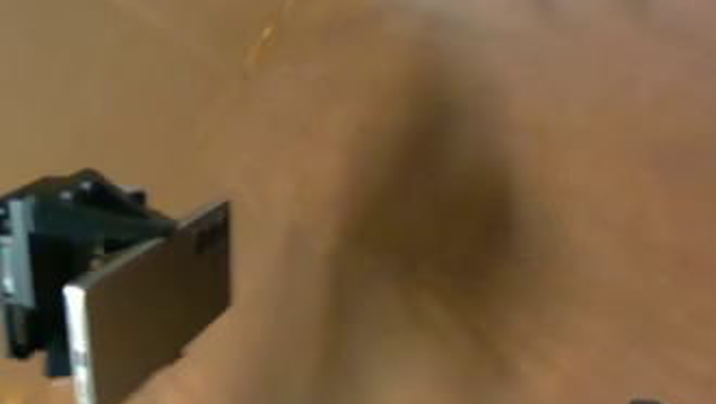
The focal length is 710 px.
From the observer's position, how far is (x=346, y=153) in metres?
0.647

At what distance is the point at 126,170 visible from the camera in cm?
94.7

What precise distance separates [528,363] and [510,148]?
0.506ft

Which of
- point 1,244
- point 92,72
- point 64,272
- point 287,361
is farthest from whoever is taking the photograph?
point 92,72

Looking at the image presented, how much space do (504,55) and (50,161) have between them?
62.3cm

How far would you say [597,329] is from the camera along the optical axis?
1.213 ft

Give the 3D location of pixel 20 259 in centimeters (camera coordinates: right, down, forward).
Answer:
(-18.1, 3.1, 35.3)

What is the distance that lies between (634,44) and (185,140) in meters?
0.662

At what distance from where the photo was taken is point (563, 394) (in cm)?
36.5

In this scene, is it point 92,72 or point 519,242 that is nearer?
point 519,242

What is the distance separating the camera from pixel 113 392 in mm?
338

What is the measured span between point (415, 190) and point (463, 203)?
5.8cm

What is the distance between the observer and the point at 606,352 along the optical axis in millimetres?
360

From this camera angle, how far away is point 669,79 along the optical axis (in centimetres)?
41.8

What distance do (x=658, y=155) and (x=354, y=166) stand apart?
0.278m

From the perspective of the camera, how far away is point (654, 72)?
16.88 inches

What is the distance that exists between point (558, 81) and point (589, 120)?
1.90 inches

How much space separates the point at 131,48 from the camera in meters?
0.914

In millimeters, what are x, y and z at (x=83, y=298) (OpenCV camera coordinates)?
(-126, 44, 308)

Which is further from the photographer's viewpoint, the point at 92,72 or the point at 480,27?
the point at 92,72

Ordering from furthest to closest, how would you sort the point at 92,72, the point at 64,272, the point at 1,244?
the point at 92,72 → the point at 64,272 → the point at 1,244

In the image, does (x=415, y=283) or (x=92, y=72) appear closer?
(x=415, y=283)

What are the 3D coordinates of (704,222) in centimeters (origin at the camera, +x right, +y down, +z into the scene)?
(15.8, 1.0, 35.8)
